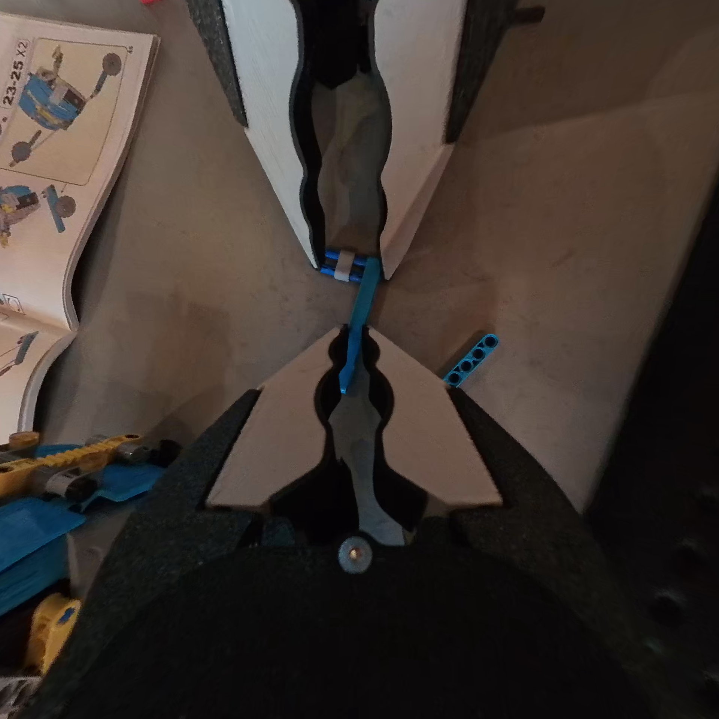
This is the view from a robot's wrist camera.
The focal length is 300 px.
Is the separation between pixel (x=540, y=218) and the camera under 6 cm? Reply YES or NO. NO.
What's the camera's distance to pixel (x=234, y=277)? Around 17 cm.
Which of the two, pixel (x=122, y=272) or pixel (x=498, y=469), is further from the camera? Pixel (x=122, y=272).
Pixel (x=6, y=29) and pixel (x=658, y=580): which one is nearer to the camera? Pixel (x=658, y=580).
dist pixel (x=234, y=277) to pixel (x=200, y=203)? Around 5 cm.
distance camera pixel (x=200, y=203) Around 18 cm.
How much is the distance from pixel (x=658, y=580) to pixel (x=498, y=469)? Around 12 cm.
